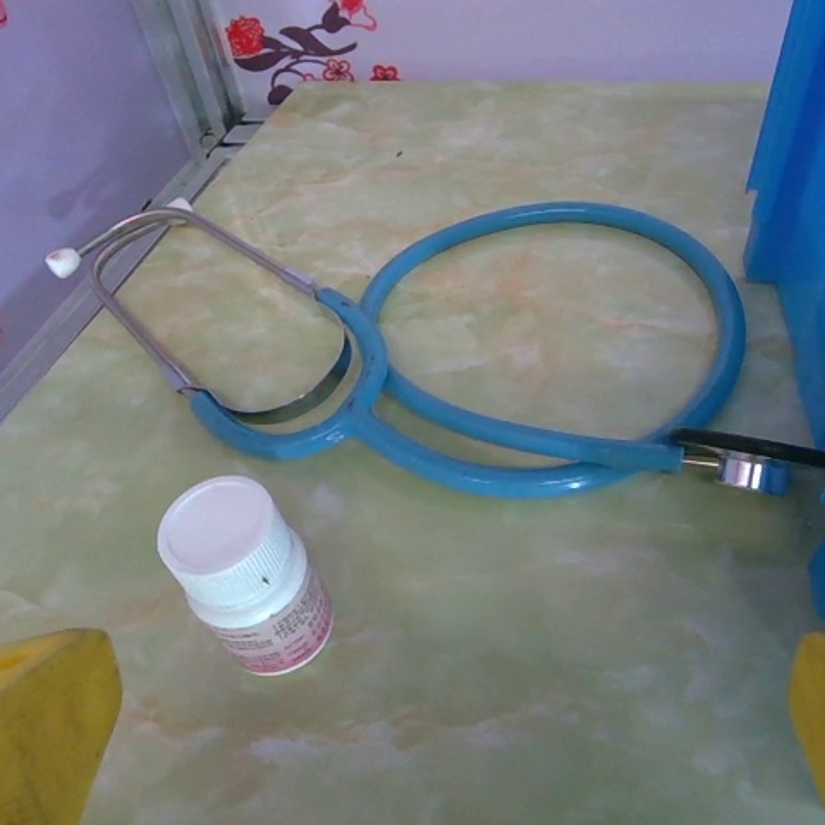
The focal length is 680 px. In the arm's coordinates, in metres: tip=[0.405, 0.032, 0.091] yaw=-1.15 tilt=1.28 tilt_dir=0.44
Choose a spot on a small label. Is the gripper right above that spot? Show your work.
Small label: pixel (289, 640)
Going straight down, the gripper lands at: (478, 785)
Gap right in the image ≈ -0.044 m
Gap up in the image ≈ 0.027 m
Image right, in the arm's axes = (cos(yaw), sin(yaw)) = (cos(-1.15), sin(-1.15)) = (0.408, -0.913)
Image up, in the arm's axes = (-sin(yaw), cos(yaw)) = (0.913, 0.408)
Move = gap right × image right + gap up × image up = -0.044 × (0.408, -0.913) + 0.027 × (0.913, 0.408) = (0.007, 0.051) m
New position = tip + move = (0.405, 0.032) + (0.007, 0.051) = (0.412, 0.083) m
Length of the move = √(0.007² + 0.051²) = 0.051 m
Lined up (within 0.02 m)? 0.051 ≥ 0.02, so no
